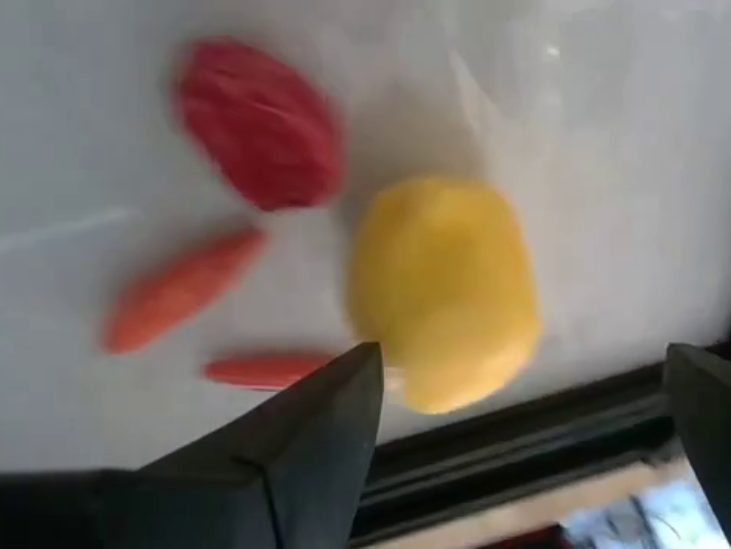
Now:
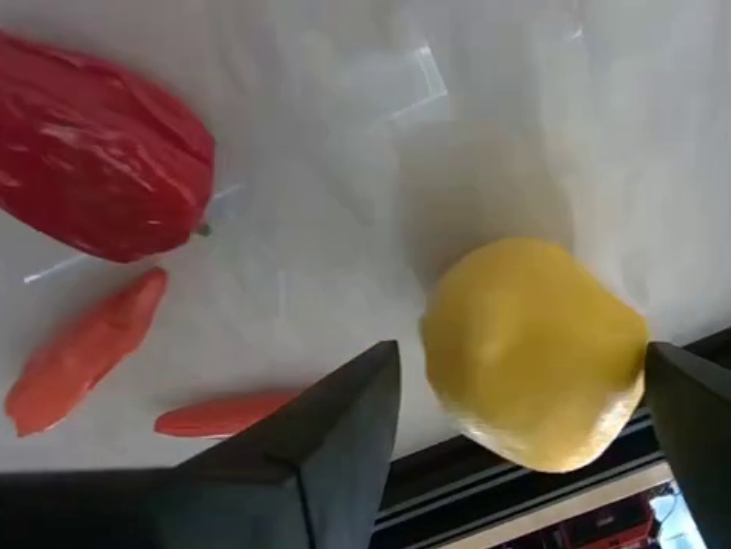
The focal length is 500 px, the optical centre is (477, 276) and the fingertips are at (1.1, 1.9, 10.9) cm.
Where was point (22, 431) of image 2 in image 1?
[109, 352]
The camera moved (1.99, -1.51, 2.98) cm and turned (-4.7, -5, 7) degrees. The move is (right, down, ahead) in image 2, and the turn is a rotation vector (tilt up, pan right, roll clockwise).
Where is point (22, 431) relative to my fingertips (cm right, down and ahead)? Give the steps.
Same point in image 1: (109, 352)
Lens distortion: small
Corrected for the turn = (109, 352) rotated by (4.7, 5, -7) degrees = (185, 346)
Disparity in x = 185 - 22 = 163 px
Pixels from centre = 185 - 477 = -292 px
Depth = (focal length × move right - pixels from centre × move ahead) / disparity = (500 × 1.99 - (-292) × 2.98) / 163 = (995 - (-870.16)) / 163 = 1865.16 / 163 = 11.4 cm
Right of the camera = (x - centre x) × depth / focal length = (22 - 477) × 11.4 / 500 = -10.4 cm
Down from the camera = (y - centre y) × depth / focal length = (431 - 276) × 11.4 / 500 = 3.5 cm
Offset = (right, down, depth) - fingertips = (-10.4, 3.5, 11.4) - (1.1, 1.9, 10.9) = (-11.5, 1.6, 0.5) cm
Between the fingers? no
